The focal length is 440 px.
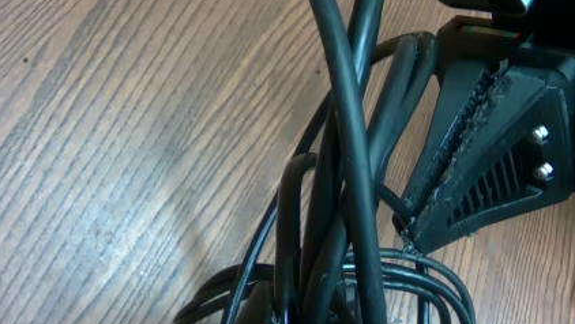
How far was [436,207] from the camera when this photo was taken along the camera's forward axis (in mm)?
168

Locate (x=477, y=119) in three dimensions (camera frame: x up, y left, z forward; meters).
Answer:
(0.017, -0.075, 0.171)

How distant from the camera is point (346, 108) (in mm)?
83

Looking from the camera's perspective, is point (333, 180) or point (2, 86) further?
point (2, 86)

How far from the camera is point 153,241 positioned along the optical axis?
0.293 meters

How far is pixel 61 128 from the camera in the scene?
0.297m

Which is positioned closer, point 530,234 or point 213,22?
point 213,22

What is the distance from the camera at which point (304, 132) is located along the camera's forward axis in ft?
1.142

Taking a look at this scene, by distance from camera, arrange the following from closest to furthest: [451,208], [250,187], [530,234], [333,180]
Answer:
[333,180]
[451,208]
[250,187]
[530,234]

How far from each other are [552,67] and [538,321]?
284 millimetres

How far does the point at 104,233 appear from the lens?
286 mm

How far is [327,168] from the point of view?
8.7 centimetres

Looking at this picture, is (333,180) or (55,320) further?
(55,320)

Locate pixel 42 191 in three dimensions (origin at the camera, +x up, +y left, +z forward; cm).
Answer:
(-1.8, 15.3, 28.3)

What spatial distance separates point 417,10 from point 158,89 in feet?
0.861

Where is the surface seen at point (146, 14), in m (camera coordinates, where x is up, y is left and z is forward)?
(0.113, 0.108, 0.340)

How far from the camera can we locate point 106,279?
0.279 meters

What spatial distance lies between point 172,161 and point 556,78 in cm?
23.9

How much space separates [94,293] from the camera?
0.902 ft

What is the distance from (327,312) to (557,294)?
15.08 inches

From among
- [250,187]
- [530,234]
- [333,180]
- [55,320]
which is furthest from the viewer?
[530,234]

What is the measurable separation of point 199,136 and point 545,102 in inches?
9.03

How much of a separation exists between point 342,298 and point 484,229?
33.0 cm
